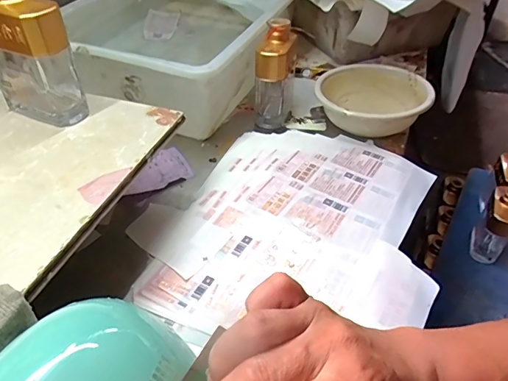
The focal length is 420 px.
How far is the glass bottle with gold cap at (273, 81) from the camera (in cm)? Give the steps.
Edges: (278, 18), (271, 130)
Actual span ≈ 19.0 cm
Span in pixels = sqrt((278 - 271)^2 + (130 - 18)^2) = 112 px
Depth = focal length * actual span / span in pixels = 420 * 19.0 / 112 = 71.2 cm
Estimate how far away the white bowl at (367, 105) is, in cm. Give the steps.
Edges: (315, 96), (435, 96)
Actual span ≈ 21.3 cm
Span in pixels = 435 - 315 = 120 px
Depth = focal length * actual span / span in pixels = 420 * 21.3 / 120 = 74.5 cm
